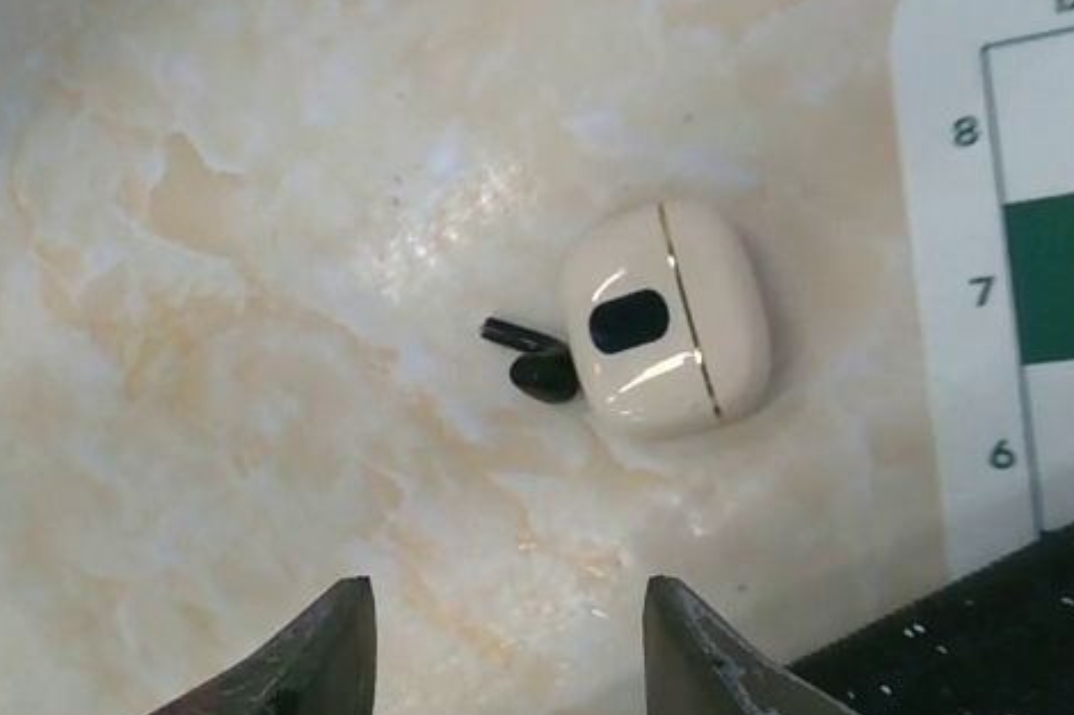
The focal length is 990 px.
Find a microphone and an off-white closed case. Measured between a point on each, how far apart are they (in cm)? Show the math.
Microphone: pixel (940, 681), depth ≈ 19.5 cm
Off-white closed case: pixel (661, 320), depth ≈ 22.4 cm
Offset across the image ≈ 9.1 cm
Depth offset = 22.4 − 19.5 = 2.9 cm
Straight-line distance = √(offset across the image² + depth offset²) = √(9.1² + 2.9²) = 9.6 cm
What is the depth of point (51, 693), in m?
0.299
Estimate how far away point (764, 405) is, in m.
0.239
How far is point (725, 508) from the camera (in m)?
0.242
